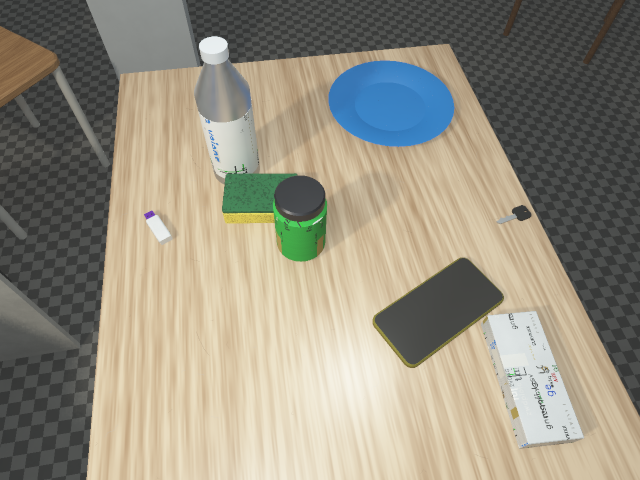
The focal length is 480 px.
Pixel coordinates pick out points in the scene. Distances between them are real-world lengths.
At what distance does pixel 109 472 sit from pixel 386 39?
2.174 meters

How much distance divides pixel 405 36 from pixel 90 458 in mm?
2215

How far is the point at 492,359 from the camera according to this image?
1.728 feet

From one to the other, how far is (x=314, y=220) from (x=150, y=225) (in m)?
0.225

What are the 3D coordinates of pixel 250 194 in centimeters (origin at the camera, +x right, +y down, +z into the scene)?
(-8.9, -5.9, 61.2)

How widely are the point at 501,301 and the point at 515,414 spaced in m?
0.132

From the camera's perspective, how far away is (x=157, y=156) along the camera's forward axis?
2.241 feet

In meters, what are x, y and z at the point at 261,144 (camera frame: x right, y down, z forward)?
(-0.086, -0.140, 0.700)

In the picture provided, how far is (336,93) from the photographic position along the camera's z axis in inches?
29.29

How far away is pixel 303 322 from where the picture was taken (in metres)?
0.549

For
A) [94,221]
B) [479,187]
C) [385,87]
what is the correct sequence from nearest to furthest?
[479,187], [385,87], [94,221]

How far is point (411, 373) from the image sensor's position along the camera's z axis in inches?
20.46

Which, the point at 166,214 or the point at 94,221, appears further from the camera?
the point at 94,221

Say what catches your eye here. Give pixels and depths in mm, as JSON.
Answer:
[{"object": "bottle", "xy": [225, 112], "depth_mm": 544}, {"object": "plate", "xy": [391, 103], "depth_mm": 747}]

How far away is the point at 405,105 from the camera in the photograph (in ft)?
2.444

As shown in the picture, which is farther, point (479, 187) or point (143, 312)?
point (479, 187)

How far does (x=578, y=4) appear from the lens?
2.411m

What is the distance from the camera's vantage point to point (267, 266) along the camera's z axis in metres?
0.589
